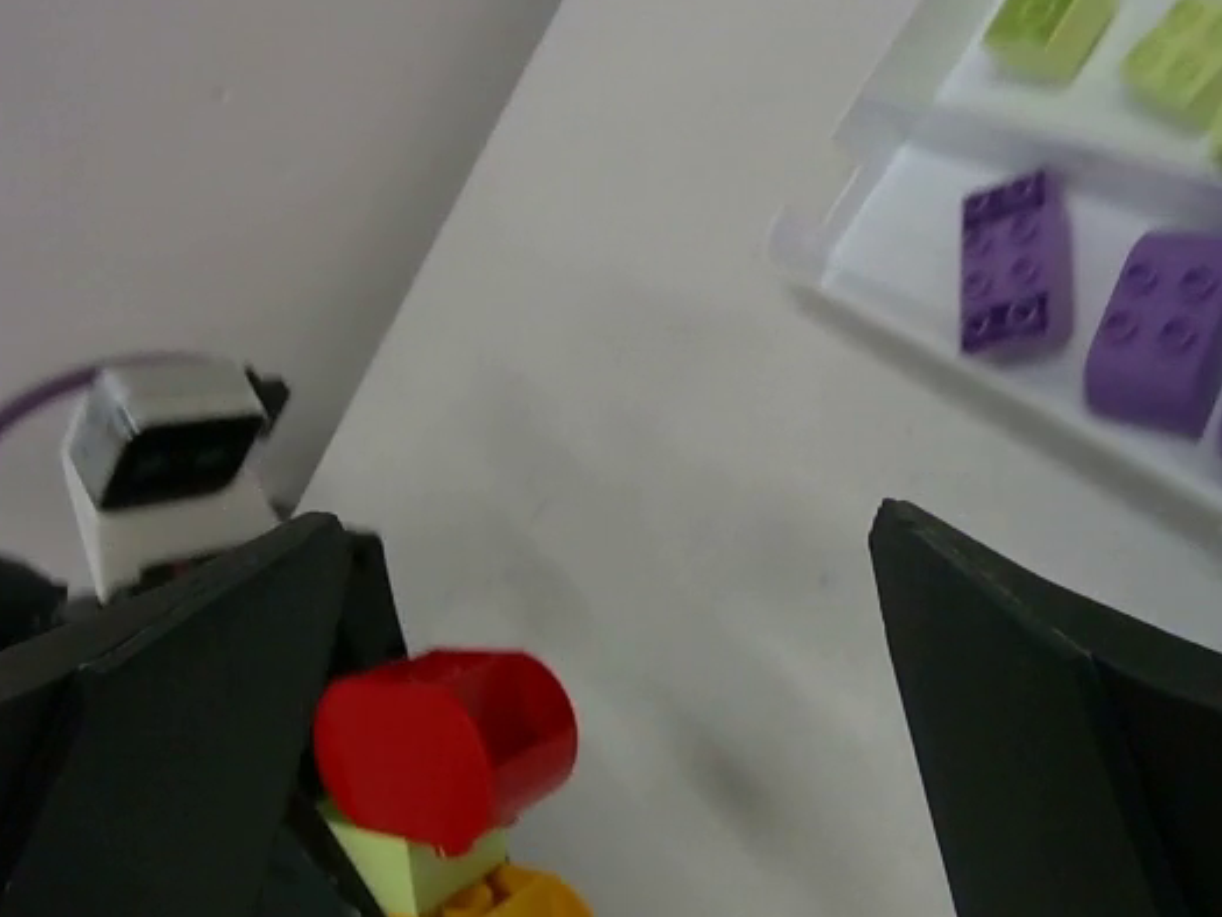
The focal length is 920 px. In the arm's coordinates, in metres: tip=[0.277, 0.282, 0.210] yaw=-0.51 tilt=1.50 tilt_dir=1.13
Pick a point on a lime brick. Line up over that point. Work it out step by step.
Lime brick: at (1057, 10)
Where the gripper would land: (1074, 737)
Gap right in the image: about 0.075 m
Gap up in the image: about 0.229 m
Image right, in the arm's axes = (cos(yaw), sin(yaw)) = (cos(-0.51), sin(-0.51)) = (0.873, -0.488)
Image up, in the arm's axes = (-sin(yaw), cos(yaw)) = (0.488, 0.873)
Move = gap right * image right + gap up * image up = 0.075 * (0.873, -0.488) + 0.229 * (0.488, 0.873) = (0.177, 0.163) m
New position = tip + move = (0.277, 0.282) + (0.177, 0.163) = (0.454, 0.445) m
Length of the move = sqrt(0.177^2 + 0.163^2) = 0.241 m
Lined up to begin with (within 0.02 m)? 0.241 >= 0.02, so no
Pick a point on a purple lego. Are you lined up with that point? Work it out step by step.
Purple lego: at (1185, 289)
Where the gripper would land: (1074, 737)
Gap right in the image: about 0.074 m
Gap up in the image: about 0.101 m
Image right, in the arm's axes = (cos(yaw), sin(yaw)) = (cos(-0.51), sin(-0.51)) = (0.873, -0.488)
Image up, in the arm's axes = (-sin(yaw), cos(yaw)) = (0.488, 0.873)
Move = gap right * image right + gap up * image up = 0.074 * (0.873, -0.488) + 0.101 * (0.488, 0.873) = (0.114, 0.052) m
New position = tip + move = (0.277, 0.282) + (0.114, 0.052) = (0.391, 0.334) m
Length of the move = sqrt(0.114^2 + 0.052^2) = 0.125 m
Lined up (within 0.02 m)? 0.125 >= 0.02, so no
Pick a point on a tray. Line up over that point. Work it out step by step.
Tray: at (939, 131)
Where the gripper would land: (1074, 737)
Gap right in the image: about 0.019 m, ignoring height (the point only appears left of the landing spot because of the viewpoint)
Gap up in the image: about 0.224 m
Image right, in the arm's axes = (cos(yaw), sin(yaw)) = (cos(-0.51), sin(-0.51)) = (0.873, -0.488)
Image up, in the arm's axes = (-sin(yaw), cos(yaw)) = (0.488, 0.873)
Move = gap right * image right + gap up * image up = 0.019 * (0.873, -0.488) + 0.224 * (0.488, 0.873) = (0.126, 0.186) m
New position = tip + move = (0.277, 0.282) + (0.126, 0.186) = (0.403, 0.468) m
Length of the move = sqrt(0.126^2 + 0.186^2) = 0.225 m
Lined up to begin with (within 0.02 m)? 0.225 >= 0.02, so no
